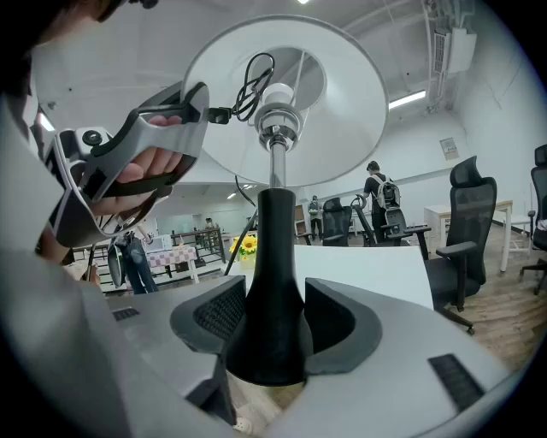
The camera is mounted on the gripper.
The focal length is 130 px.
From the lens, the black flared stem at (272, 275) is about 9.2 cm away.
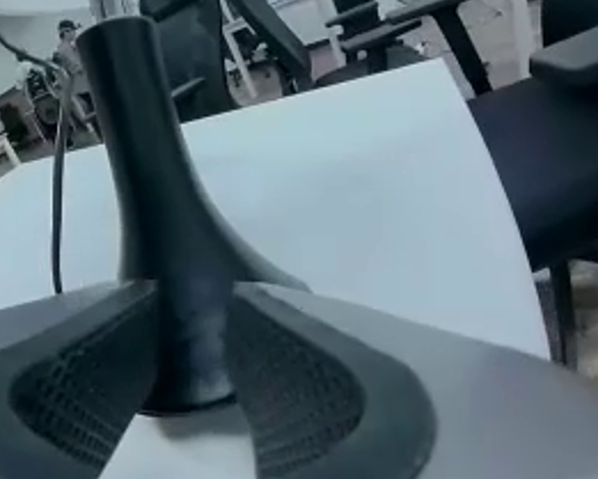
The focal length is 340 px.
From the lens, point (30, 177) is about 54.9 cm away.
